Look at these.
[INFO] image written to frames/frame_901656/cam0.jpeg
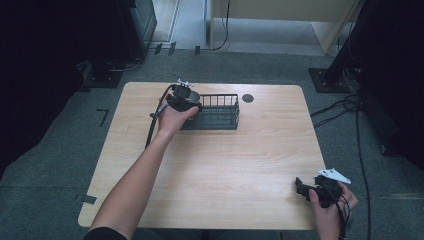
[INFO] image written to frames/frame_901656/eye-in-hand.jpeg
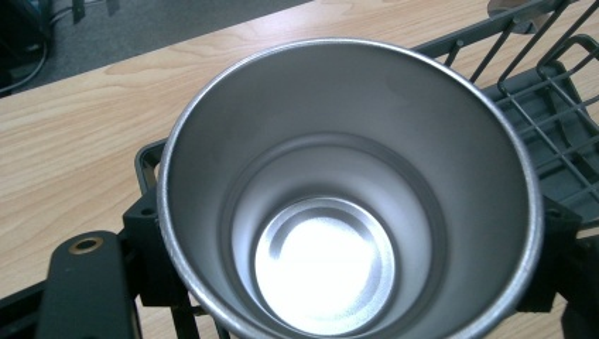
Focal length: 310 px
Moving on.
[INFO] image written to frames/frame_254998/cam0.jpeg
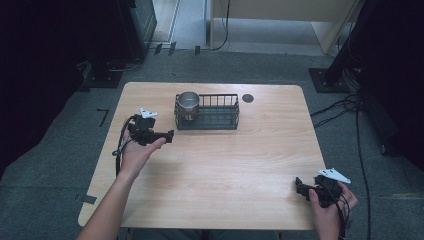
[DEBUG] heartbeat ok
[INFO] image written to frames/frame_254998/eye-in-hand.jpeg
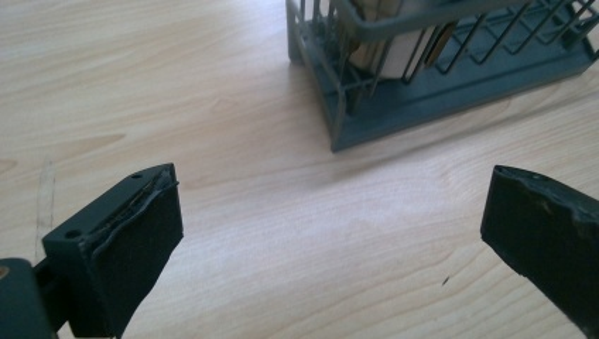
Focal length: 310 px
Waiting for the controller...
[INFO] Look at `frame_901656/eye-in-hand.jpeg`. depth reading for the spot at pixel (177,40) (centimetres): 112
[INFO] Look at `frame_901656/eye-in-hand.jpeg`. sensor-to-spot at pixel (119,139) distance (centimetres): 22
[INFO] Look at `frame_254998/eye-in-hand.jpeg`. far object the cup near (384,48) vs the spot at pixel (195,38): spot at pixel (195,38)
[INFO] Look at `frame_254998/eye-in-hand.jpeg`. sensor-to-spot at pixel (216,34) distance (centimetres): 27
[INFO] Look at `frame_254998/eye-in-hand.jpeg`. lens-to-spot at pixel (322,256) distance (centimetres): 19
